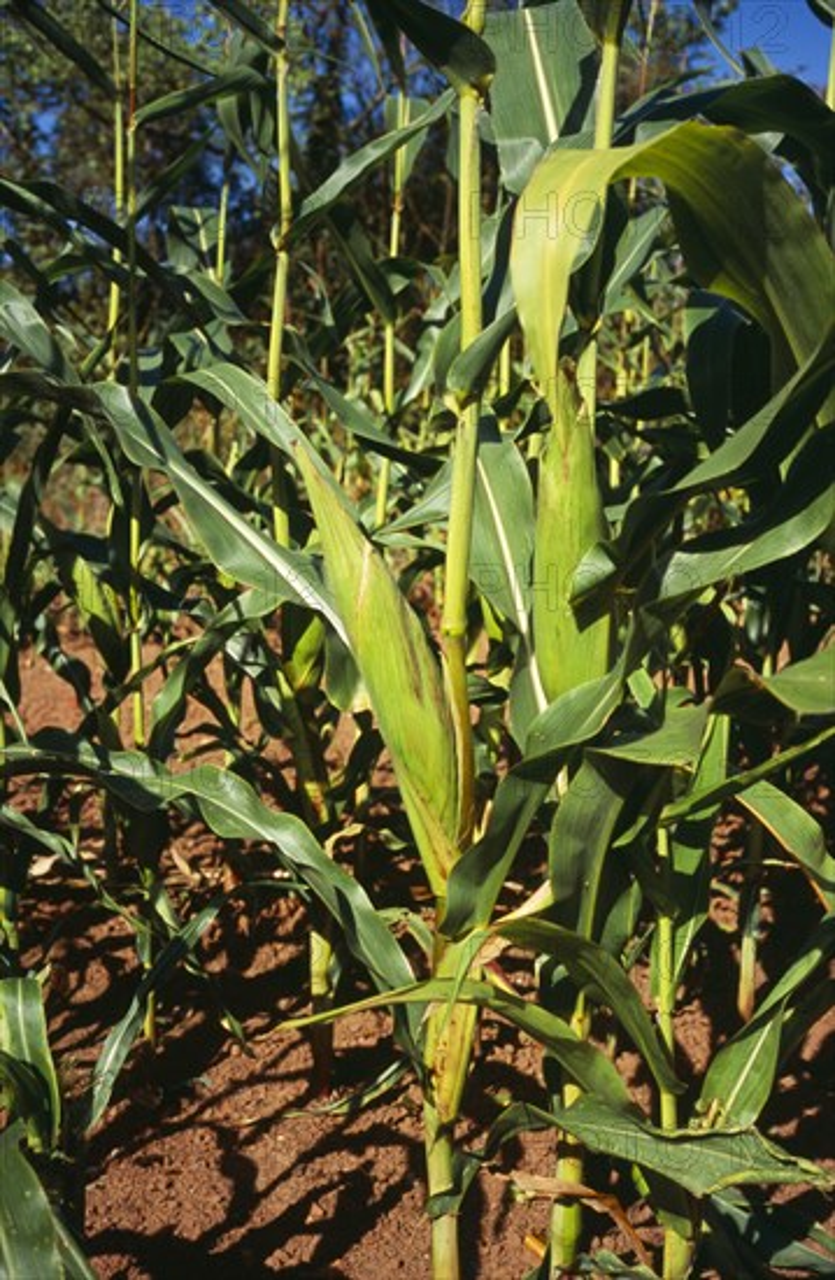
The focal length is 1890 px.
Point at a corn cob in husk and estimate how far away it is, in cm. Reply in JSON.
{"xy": [394, 673], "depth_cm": 129.2}
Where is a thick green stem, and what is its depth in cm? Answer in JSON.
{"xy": [596, 634], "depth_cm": 131.6}
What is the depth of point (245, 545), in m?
1.446
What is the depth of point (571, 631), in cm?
131.6
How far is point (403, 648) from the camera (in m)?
1.291
